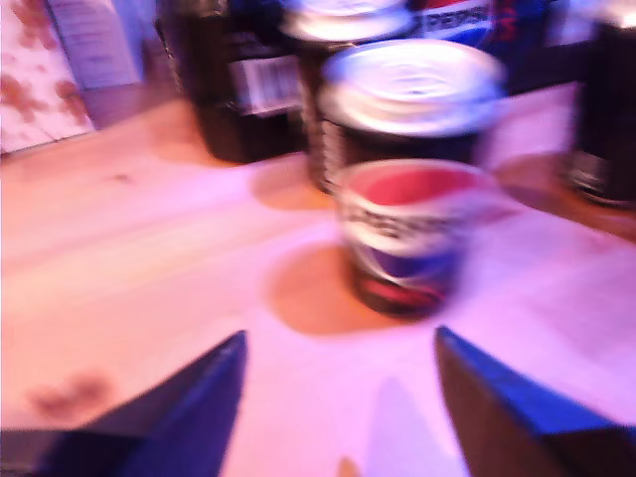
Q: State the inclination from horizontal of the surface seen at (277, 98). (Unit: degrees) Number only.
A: 89
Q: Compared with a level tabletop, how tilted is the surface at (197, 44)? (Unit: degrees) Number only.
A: 85
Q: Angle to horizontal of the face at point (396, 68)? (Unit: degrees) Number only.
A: 2
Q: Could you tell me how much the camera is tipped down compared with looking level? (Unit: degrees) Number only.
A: 41
